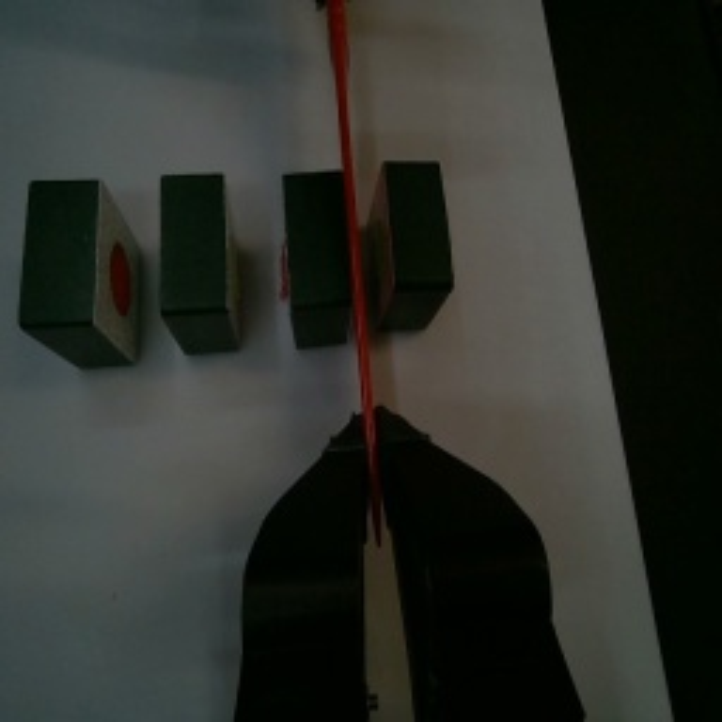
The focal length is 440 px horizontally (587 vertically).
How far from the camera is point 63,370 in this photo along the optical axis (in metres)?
0.146

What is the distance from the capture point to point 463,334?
6.44 inches

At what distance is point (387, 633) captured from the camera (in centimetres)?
13.7

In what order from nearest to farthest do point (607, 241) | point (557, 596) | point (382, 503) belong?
point (382, 503)
point (557, 596)
point (607, 241)

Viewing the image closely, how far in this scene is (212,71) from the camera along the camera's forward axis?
0.178m

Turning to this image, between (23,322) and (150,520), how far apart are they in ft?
0.185

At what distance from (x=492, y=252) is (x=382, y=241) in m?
0.055

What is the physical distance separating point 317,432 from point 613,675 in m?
0.114

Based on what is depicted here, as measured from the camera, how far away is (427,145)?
7.15 inches

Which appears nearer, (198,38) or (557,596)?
(557,596)

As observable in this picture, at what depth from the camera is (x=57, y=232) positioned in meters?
0.116

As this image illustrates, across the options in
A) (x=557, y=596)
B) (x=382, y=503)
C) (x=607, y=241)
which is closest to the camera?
(x=382, y=503)

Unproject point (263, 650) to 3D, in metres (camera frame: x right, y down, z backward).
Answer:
(-0.016, 0.035, -0.070)

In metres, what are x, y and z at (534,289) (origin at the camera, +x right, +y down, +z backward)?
(0.067, -0.022, -0.171)

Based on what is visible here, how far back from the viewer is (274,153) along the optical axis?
0.568 feet

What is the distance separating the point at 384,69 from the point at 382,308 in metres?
0.092

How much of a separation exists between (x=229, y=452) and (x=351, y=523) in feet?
0.250

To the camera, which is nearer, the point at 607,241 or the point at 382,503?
the point at 382,503

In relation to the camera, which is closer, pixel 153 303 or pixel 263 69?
pixel 153 303

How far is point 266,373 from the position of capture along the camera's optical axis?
152 mm

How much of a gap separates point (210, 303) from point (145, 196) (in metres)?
0.070

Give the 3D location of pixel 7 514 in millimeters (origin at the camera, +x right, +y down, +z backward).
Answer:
(-111, 36, -134)

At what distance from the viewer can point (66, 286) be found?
0.113 metres
